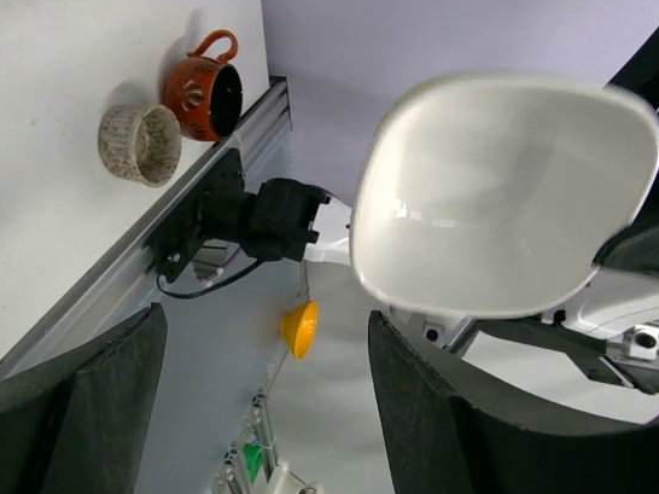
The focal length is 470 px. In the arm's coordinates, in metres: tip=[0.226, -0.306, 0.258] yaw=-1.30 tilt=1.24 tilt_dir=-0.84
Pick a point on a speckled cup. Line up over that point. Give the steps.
Speckled cup: pixel (156, 151)
Going straight down, the gripper lands: left of the picture
Offset right in the picture ~ 0.261 m
Offset up in the picture ~ -0.024 m
Picture right, in the arm's axes = (cos(yaw), sin(yaw)) = (cos(-1.30), sin(-1.30)) = (0.267, -0.964)
Picture up, in the arm's axes = (-sin(yaw), cos(yaw)) = (0.964, 0.267)
Move = offset right * picture right + offset up * picture up = 0.261 * (0.267, -0.964) + (-0.024) * (0.964, 0.267) = (0.047, -0.258) m
New position = tip + move = (0.226, -0.306) + (0.047, -0.258) = (0.273, -0.564) m
Distance to move = sqrt(0.047**2 + (-0.258)**2) = 0.262 m
Lined up to begin with (within 0.02 m)? 0.262 >= 0.02, so no
